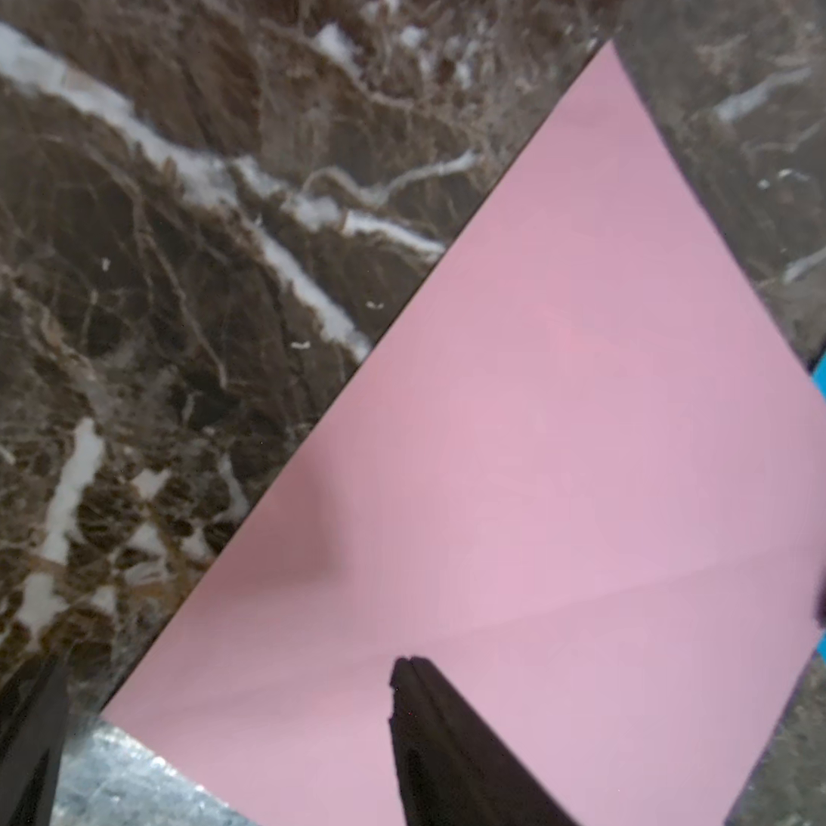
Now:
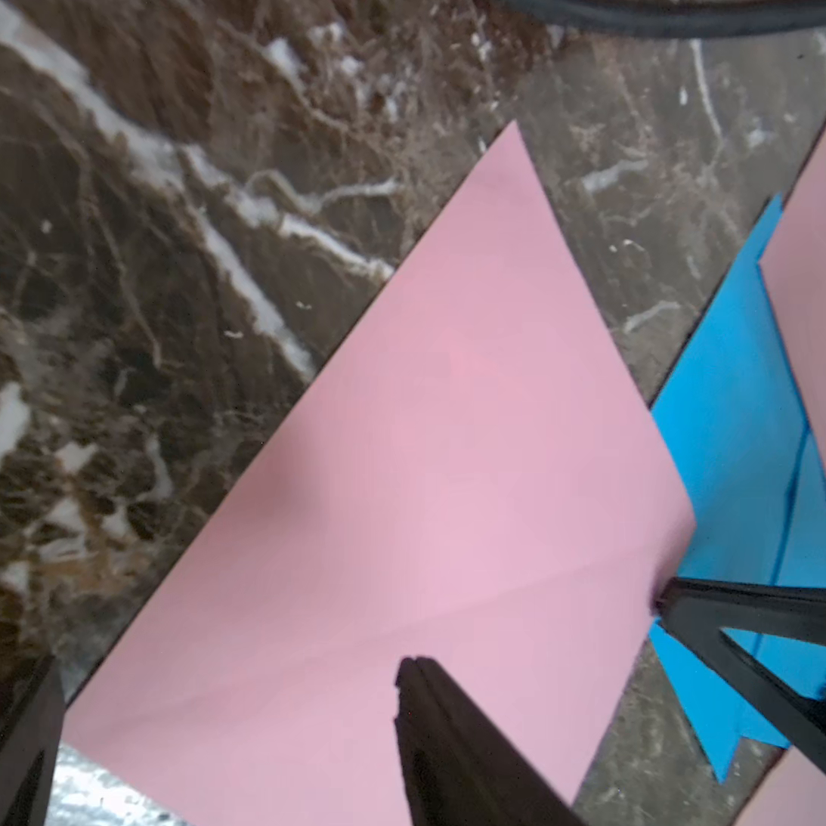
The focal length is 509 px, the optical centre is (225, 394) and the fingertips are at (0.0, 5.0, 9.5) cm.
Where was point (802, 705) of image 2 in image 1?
out of view
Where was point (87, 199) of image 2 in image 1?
[142, 231]
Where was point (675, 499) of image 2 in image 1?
out of view
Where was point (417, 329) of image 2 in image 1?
[484, 302]
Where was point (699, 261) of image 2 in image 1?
out of view
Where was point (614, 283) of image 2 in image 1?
[768, 225]
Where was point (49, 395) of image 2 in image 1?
[121, 426]
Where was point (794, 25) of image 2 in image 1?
out of view
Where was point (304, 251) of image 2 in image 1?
[371, 247]
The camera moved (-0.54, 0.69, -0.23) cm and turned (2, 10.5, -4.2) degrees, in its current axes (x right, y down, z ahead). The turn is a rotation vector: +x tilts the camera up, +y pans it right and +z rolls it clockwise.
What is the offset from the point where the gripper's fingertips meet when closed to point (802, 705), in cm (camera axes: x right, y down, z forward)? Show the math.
Same point in image 1: out of view, so can't triangulate
Estimated depth ≈ 16.7 cm
Right of the camera ≈ 19.1 cm
Down from the camera ≈ 9.6 cm
Offset = (right, down, depth) - fingertips = (19.1, 9.6, 16.7) - (0.0, 5.0, 9.5) = (19.1, 4.6, 7.2) cm
Would closing now pinch that exact spot? no
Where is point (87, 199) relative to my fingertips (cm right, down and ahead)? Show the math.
Same point in image 1: (142, 231)
Lens distortion: small
Without the rotation = (142, 231) rotated by (-2, -10.5, 4.2) degrees = (56, 234)
Shift in y = 234 - 199 = 35 px
Pixels from centre = 234 - 394 = -160 px
Depth = (focal length * move down - pixels from centre * move ahead) / shift = (509 * 0.69 - (-160) * (-0.23)) / 35 = (351.21 - 36.8) / 35 = 314.41 / 35 = 9.0 cm
Right of the camera ≈ -2.4 cm
Down from the camera ≈ -3.2 cm
Offset = (right, down, depth) - fingertips = (-2.4, -3.2, 9.0) - (0.0, 5.0, 9.5) = (-2.4, -8.2, -0.5) cm
Would closing now pinch that exact spot? no
